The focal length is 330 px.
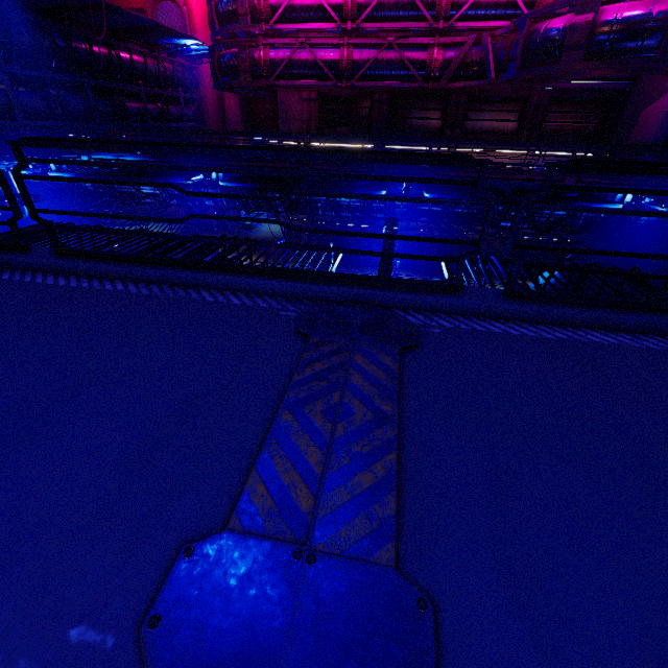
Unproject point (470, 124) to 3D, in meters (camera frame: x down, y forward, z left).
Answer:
(-14.35, 22.91, -9.34)

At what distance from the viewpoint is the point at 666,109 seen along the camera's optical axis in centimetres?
1463

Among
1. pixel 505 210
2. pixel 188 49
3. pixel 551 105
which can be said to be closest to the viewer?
pixel 505 210

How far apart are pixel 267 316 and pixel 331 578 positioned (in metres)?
2.32

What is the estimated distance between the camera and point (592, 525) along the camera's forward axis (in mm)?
1611

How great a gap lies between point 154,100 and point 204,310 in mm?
32033

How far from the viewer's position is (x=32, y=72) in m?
16.8

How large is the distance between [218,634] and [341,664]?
17.8 inches

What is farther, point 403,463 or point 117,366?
point 117,366

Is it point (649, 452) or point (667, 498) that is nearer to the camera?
point (667, 498)

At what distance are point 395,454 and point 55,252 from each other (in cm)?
473

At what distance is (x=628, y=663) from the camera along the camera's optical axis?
120cm

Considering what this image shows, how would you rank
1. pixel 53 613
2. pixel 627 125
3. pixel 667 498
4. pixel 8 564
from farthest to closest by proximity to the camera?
pixel 627 125 → pixel 667 498 → pixel 8 564 → pixel 53 613

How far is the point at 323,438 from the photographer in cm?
198

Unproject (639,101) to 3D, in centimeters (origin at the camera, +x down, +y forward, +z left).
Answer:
(-1332, 1916, -1751)

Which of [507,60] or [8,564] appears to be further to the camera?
[507,60]

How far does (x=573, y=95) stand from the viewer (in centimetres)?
2109

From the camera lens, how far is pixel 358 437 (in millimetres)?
1992

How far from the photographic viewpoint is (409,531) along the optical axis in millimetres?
1564

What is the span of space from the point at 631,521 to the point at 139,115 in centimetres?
3224

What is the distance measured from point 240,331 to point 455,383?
6.14ft

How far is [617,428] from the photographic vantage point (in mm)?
2145

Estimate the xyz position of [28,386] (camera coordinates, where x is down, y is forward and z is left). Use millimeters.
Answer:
(368, 2334, 2133)
